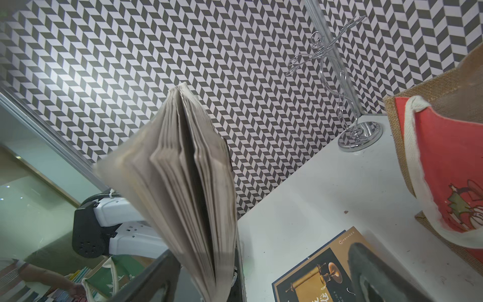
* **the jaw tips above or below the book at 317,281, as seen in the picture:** above
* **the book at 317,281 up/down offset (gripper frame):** down 0.233 m
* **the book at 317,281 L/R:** right
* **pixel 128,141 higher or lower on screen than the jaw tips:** higher
